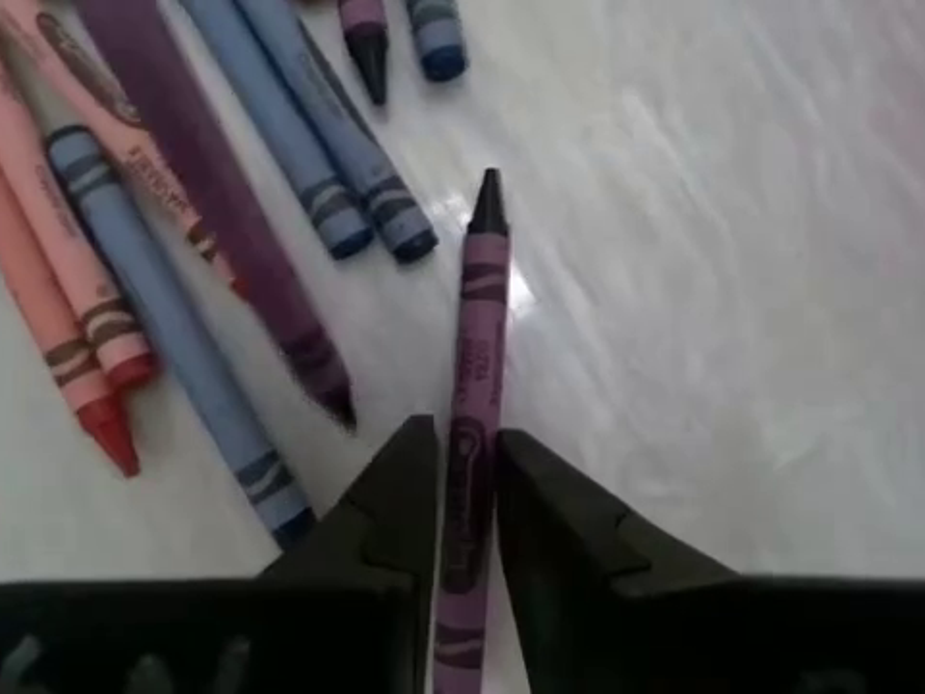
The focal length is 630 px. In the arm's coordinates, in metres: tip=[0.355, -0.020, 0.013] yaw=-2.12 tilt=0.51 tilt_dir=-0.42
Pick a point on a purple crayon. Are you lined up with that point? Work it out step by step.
Purple crayon: pixel (473, 336)
Where the gripper would land: (467, 455)
Error right in the picture ≈ 0.001 m
Error up in the picture ≈ 0.019 m
Picture right, in the arm's axes = (cos(yaw), sin(yaw)) = (cos(-2.12), sin(-2.12)) = (-0.522, -0.853)
Picture up, in the arm's axes = (-sin(yaw), cos(yaw)) = (0.853, -0.522)
Move = error right · picture right + error up · picture up = 0.001 · (-0.522, -0.853) + 0.019 · (0.853, -0.522) = (0.016, -0.011) m
Target = tip + move = (0.355, -0.020) + (0.016, -0.011) = (0.371, -0.031) m
Length of the move = √(0.016² + (-0.011)²) = 0.019 m
Lined up (within 0.02 m)? 0.019 < 0.02, so yes
